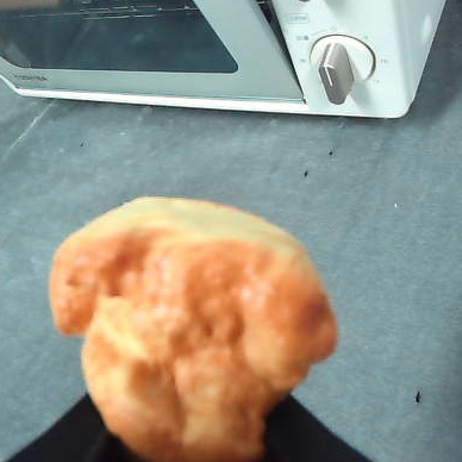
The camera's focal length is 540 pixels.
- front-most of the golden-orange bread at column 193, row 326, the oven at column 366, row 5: golden-orange bread
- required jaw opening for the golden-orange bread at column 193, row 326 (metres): 0.041
